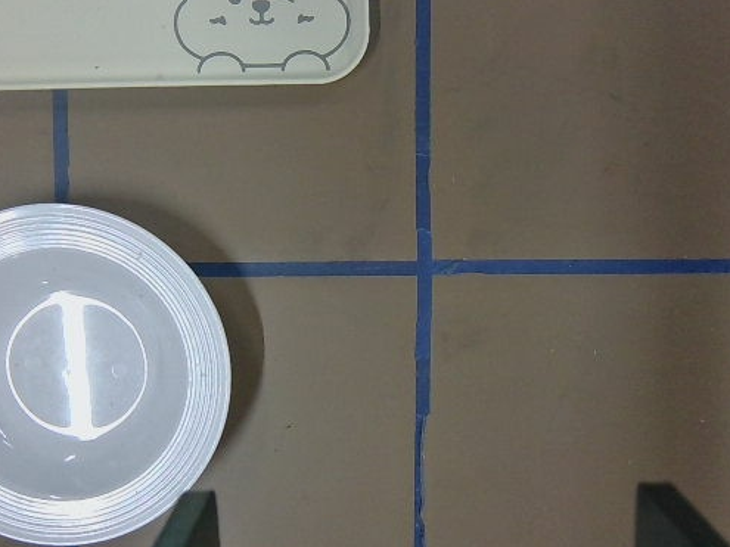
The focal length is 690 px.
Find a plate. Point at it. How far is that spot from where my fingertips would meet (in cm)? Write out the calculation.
Where the fingertips would meet: pixel (422, 502), depth ≈ 16.0 cm
Plate: pixel (55, 389), depth ≈ 47.1 cm
Ahead = object depth - fingertip depth = 47.1 - 16.0 = 31.1 cm
Right of the fingertips ≈ -22.9 cm
Down from the fingertips ≈ 3.5 cm
Distance = √(ahead² + right² + down²) = √(31.1² + (-22.9)² + 3.5²) = 38.8 cm
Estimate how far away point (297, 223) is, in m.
0.470
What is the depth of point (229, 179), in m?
0.467
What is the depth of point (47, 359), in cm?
46.9
